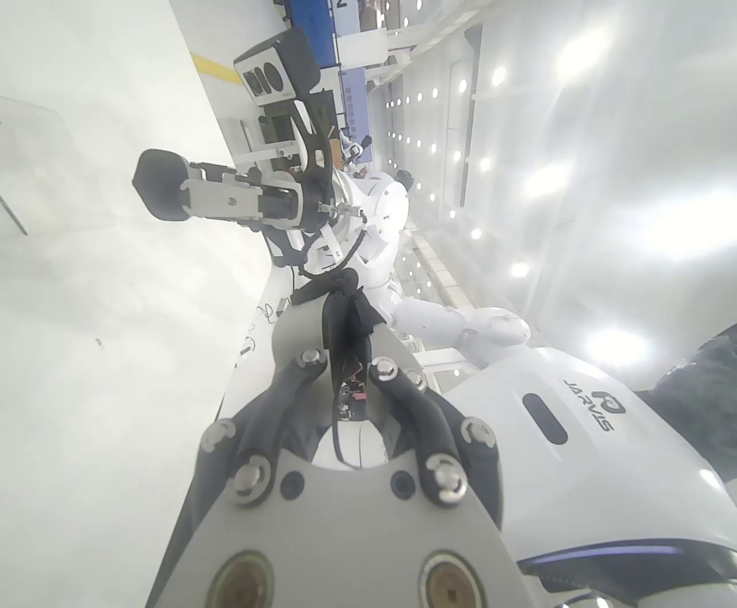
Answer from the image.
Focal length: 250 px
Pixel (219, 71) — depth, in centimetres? Close to 208.1 cm.
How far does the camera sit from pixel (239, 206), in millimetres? Approximately 199 mm.
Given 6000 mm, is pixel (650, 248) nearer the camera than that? Yep.
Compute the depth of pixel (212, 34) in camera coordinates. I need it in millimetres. Somewhere near 2052 mm.
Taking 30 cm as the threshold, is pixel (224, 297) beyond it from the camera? Yep.
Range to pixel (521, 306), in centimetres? About 489.7 cm from the camera.
